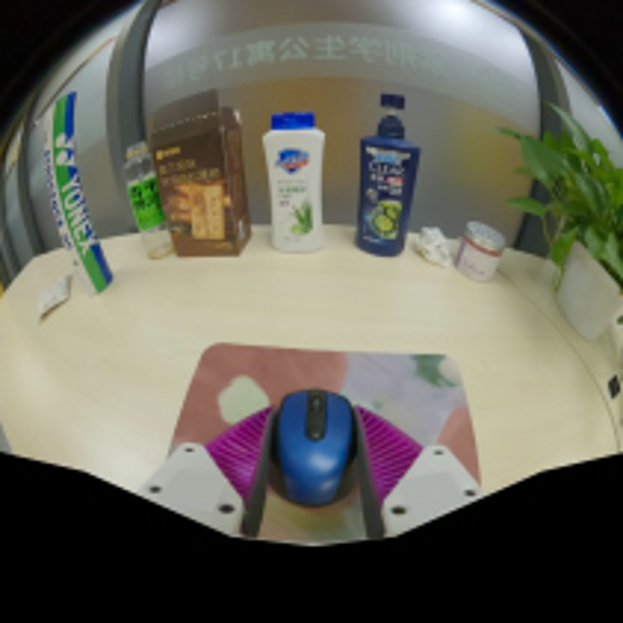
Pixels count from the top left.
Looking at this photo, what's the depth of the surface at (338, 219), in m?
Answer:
0.533 m
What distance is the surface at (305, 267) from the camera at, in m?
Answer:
0.352 m
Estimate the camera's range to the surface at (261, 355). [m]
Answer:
0.242 m
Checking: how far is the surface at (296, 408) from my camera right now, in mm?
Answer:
140 mm
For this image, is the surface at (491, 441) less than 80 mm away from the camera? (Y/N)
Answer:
N
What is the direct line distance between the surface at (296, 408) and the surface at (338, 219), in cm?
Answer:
47.2 cm
